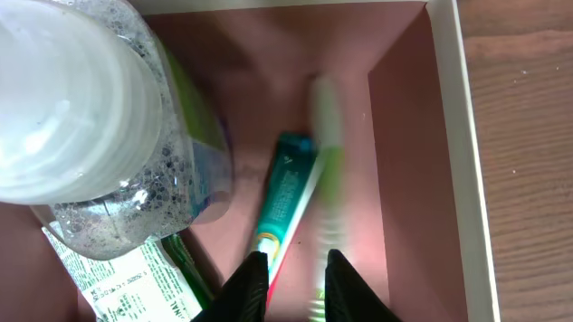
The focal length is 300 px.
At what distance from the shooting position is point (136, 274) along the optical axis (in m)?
0.144

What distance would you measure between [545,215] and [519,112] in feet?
0.226

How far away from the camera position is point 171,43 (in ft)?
0.613

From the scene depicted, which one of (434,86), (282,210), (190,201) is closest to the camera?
(190,201)

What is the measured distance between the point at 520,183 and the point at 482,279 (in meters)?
0.131

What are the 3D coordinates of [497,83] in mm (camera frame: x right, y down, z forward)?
(139, -51, 191)

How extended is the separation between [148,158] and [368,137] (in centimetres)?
14.3

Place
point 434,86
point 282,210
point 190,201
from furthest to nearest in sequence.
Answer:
point 282,210 > point 434,86 > point 190,201

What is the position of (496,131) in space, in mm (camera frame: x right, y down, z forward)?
(137, -19, 189)

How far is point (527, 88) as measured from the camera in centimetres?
19.1

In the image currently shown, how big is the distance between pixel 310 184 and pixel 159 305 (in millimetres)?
100

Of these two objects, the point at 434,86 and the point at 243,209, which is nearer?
the point at 434,86

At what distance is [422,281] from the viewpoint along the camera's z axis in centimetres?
13.6

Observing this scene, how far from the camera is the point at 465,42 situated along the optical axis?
19.3 cm

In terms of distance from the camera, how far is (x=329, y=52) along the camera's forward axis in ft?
0.621

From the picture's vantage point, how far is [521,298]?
0.598 ft

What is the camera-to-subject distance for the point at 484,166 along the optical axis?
18.7cm

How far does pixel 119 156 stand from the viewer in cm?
6.3

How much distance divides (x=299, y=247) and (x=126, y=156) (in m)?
0.134

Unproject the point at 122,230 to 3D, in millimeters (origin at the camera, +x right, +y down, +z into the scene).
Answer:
(-44, 18, 78)

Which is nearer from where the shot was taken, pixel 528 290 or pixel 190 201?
pixel 190 201

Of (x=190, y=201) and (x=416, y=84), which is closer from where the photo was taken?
(x=190, y=201)
